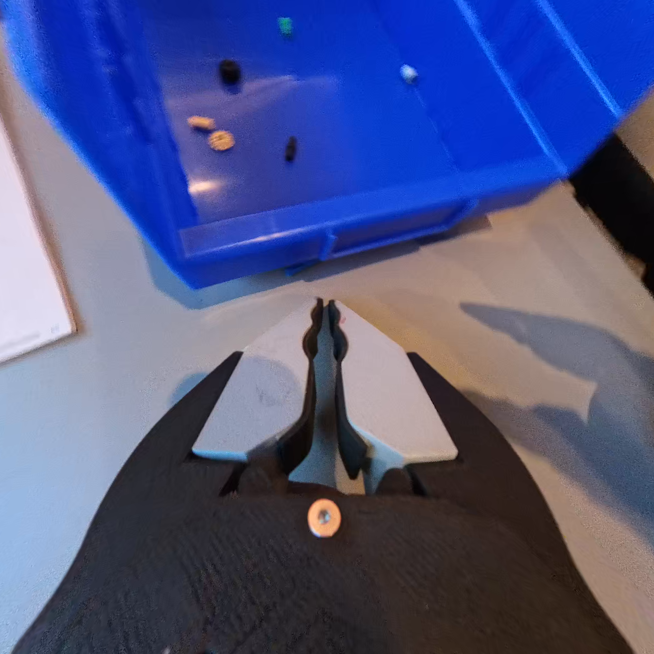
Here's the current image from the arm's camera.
Depth reading at the spot at pixel (651, 579)? In cm, please. Answer in a sentence.

From the viewpoint of this photo, the spot at pixel (651, 579) is 15.1 centimeters away.

Is the spot at pixel (577, 484) nearer the camera than the spot at pixel (157, 178), or is it the reverse? Answer in a sentence.

Between the spot at pixel (157, 178) and the spot at pixel (577, 484), the nearer to the camera turns out to be the spot at pixel (157, 178).

What is the distance between the camera and the spot at pixel (472, 52)? In cm, please. Answer in a sentence.

Looking through the camera, the spot at pixel (472, 52) is about 17.1 centimeters away.

The spot at pixel (472, 52) and the spot at pixel (651, 579): distance? In cm, please. Answer in a sentence.

The direct distance between the spot at pixel (472, 52) and the spot at pixel (651, 579) works out to 32.4 centimeters.

Work out how far the spot at pixel (99, 483) is from the camera's viewpoint. In cm, please. Answer in a sentence.

The distance from the camera to the spot at pixel (99, 483) comes out to 12.2 centimeters.

